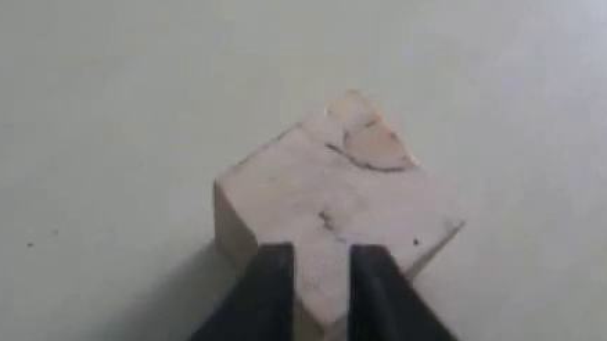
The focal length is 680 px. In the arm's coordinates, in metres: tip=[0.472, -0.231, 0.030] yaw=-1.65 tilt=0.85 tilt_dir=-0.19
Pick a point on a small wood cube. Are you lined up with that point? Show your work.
Small wood cube: pixel (334, 185)
Spot straight below the gripper: (328, 300)
Gap right in the image ≈ 0.001 m
Gap up in the image ≈ 0.023 m
Image right, in the arm's axes = (cos(yaw), sin(yaw)) = (cos(-1.65), sin(-1.65)) = (-0.079, -0.997)
Image up, in the arm's axes = (-sin(yaw), cos(yaw)) = (0.997, -0.079)
Move = gap right × image right + gap up × image up = 0.001 × (-0.079, -0.997) + 0.023 × (0.997, -0.079) = (0.023, -0.003) m
New position = tip + move = (0.472, -0.231) + (0.023, -0.003) = (0.495, -0.234) m
Distance to move = √(0.023² + (-0.003)²) = 0.023 m
Lined up (within 0.02 m)? 0.023 ≥ 0.02, so no
